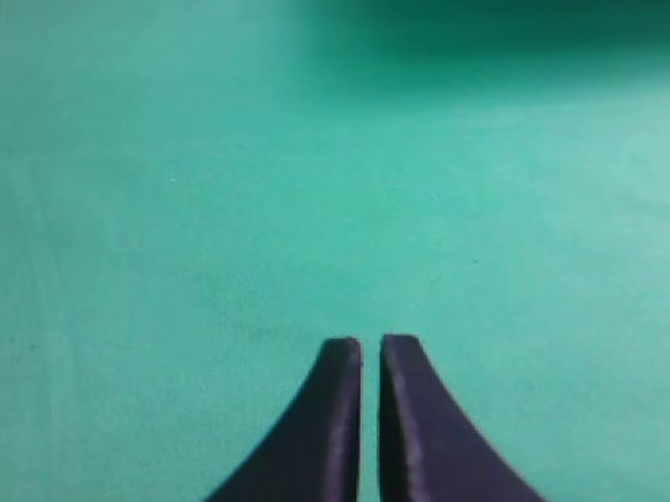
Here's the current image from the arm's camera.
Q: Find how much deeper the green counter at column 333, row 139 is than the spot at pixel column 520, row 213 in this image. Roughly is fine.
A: My estimate is 5 cm.
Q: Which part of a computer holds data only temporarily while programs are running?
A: RAM
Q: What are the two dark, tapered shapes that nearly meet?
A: They look like the fingers of your gripper.
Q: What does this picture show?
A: It shows a mostly bare surface seen from above, with a dark shadow along the top and two dark gripper fingers at the bottom.
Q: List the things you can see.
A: A green surface, a shadow, two gripper fingers
